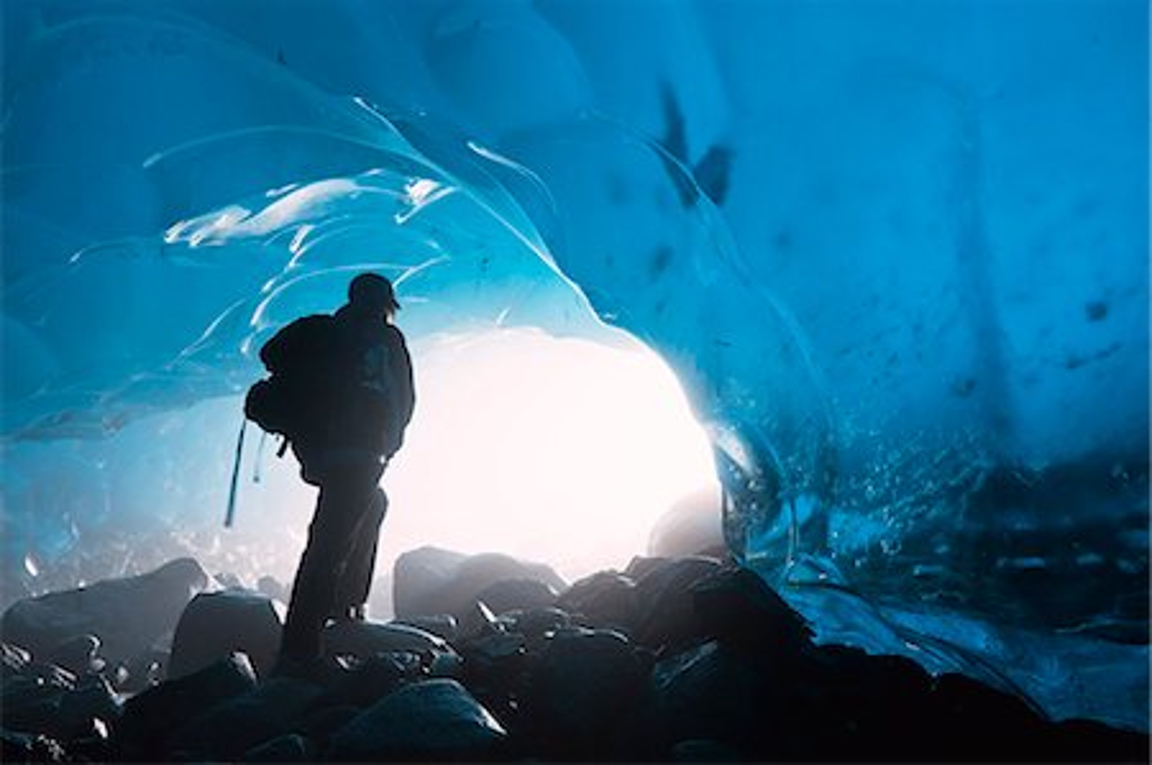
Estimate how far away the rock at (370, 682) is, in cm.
284.2
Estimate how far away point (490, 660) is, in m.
2.850
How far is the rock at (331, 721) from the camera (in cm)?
251.8
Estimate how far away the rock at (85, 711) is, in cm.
334.2
